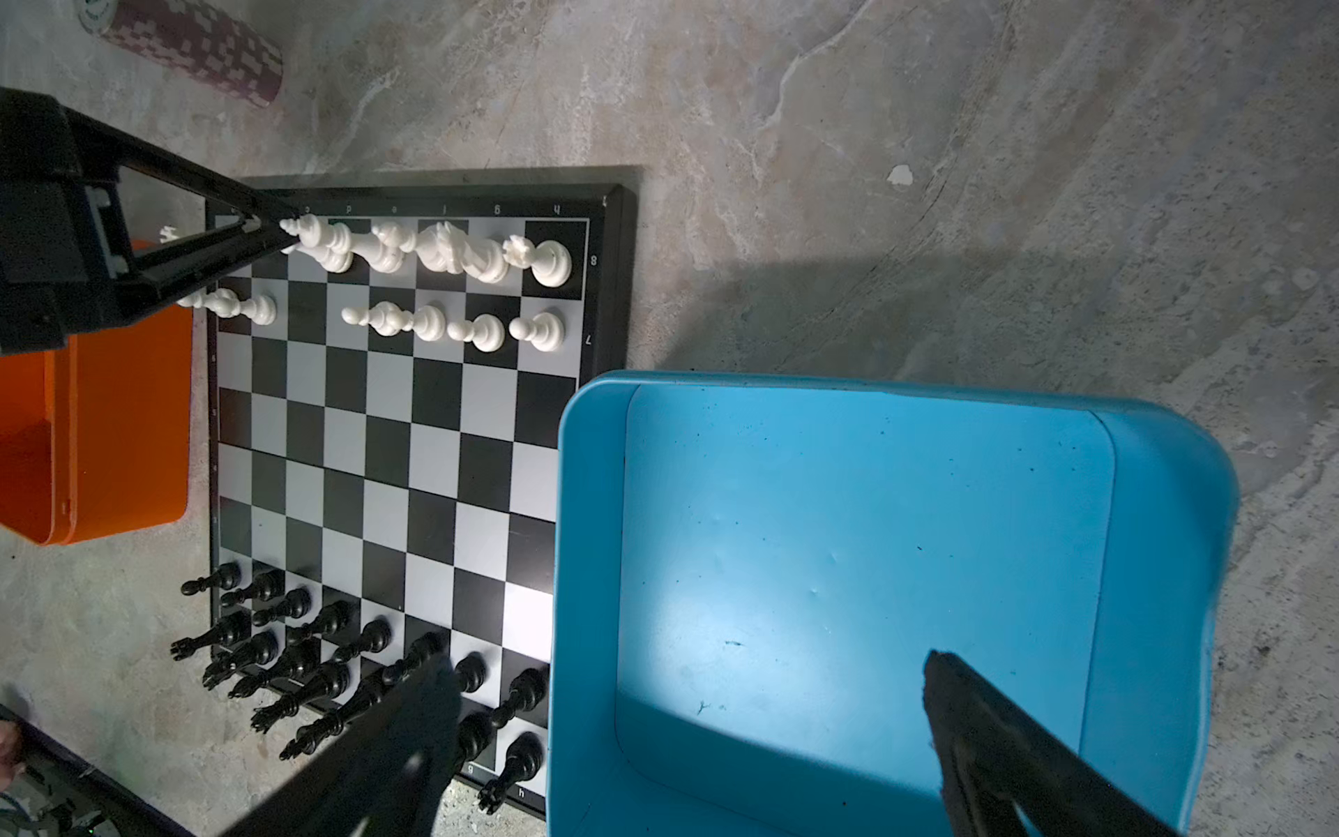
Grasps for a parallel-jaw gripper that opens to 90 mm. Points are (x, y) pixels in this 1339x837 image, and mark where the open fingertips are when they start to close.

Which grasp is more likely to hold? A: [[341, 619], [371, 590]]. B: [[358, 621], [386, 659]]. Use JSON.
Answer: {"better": "B", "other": "misses"}

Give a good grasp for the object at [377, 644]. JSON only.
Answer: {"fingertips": [[351, 621], [397, 647]]}

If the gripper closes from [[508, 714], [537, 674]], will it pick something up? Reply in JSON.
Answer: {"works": true}

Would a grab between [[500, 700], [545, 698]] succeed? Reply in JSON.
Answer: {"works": true}

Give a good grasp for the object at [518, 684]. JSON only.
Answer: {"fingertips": [[490, 663], [559, 724]]}

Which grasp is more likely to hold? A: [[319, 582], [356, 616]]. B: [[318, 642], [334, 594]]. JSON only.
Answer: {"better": "B", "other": "slips"}

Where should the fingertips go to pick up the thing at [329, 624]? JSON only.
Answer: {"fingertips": [[320, 642], [336, 599]]}

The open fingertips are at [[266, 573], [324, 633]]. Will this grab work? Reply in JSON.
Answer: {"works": false, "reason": "blocked"}

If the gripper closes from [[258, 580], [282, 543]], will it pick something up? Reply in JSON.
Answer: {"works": false, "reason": "misses"}

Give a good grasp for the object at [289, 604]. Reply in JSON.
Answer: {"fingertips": [[283, 579], [305, 631]]}

